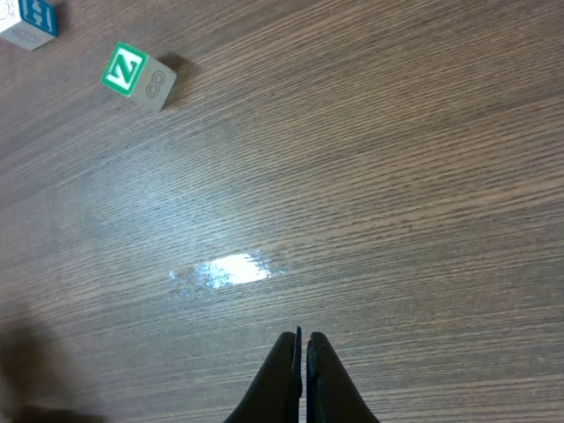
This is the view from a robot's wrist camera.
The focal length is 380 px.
> depth of the blue-marked cube near 27,18
[m]
Roughly 0.304 m from the viewpoint.
> What's the camera's distance to the green-faced cube near 126,71 in m?
0.255 m or so.
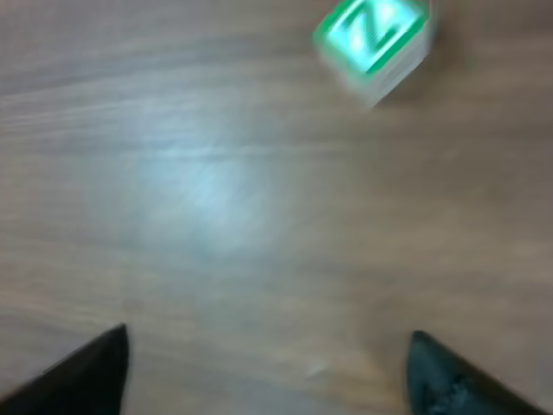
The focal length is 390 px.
> depth of the green-faced cube near 372,36
[m]
Roughly 0.139 m from the viewpoint.
> What's the camera's distance to pixel 118,320 in m?
0.204 m or so.
